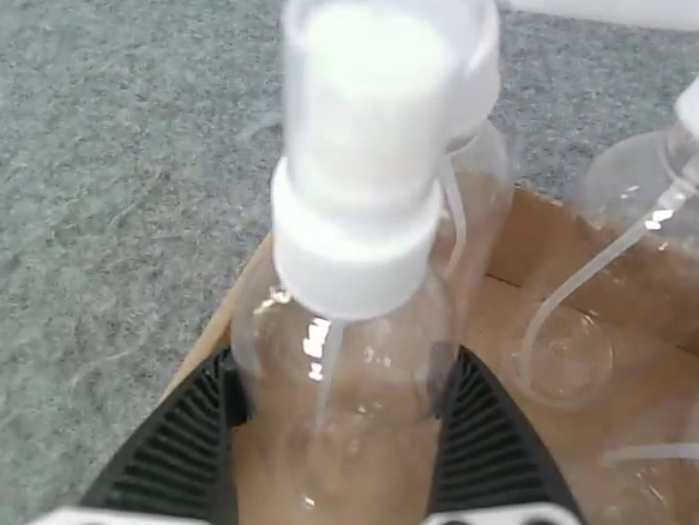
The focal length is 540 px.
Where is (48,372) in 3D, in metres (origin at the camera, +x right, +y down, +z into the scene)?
(-0.106, 0.039, 0.194)

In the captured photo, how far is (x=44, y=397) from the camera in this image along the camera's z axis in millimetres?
190

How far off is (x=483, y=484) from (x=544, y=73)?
251 mm

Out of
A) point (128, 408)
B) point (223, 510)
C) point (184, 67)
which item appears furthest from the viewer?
point (184, 67)

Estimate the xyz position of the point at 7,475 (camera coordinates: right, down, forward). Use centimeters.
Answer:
(-11.0, 6.9, 17.8)

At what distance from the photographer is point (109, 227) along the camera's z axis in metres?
0.222

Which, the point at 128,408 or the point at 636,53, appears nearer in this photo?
the point at 128,408

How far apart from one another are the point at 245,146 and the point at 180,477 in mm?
175

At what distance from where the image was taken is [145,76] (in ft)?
0.875

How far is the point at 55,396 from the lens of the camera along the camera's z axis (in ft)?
0.623

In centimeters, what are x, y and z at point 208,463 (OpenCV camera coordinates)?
(-2.4, 3.4, 9.4)

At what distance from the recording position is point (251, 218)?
0.221 m

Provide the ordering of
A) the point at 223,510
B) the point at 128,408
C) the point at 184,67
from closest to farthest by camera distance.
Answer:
the point at 223,510 < the point at 128,408 < the point at 184,67

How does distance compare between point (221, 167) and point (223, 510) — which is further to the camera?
point (221, 167)

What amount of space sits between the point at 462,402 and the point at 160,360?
12.4cm

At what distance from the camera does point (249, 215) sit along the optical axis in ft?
0.728

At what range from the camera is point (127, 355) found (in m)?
0.195

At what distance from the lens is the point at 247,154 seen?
23.8 centimetres

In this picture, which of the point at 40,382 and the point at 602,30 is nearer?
the point at 40,382

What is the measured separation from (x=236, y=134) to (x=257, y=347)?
0.509ft

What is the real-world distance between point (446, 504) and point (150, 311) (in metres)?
0.149

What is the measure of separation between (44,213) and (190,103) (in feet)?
0.261

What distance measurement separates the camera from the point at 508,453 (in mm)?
92
